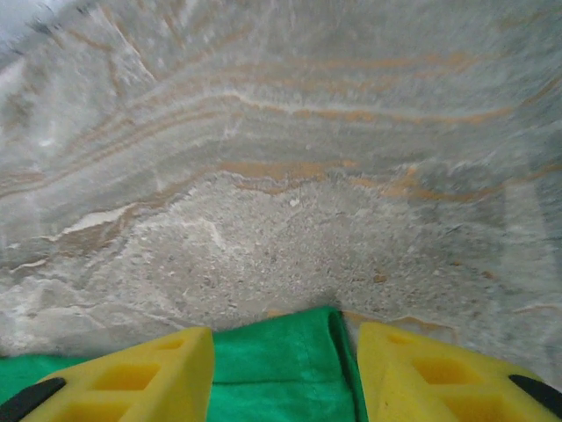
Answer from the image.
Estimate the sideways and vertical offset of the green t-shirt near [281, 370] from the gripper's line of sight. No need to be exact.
0 cm to the left, then 4 cm down.
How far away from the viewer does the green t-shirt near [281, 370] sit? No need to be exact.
About 13 cm.
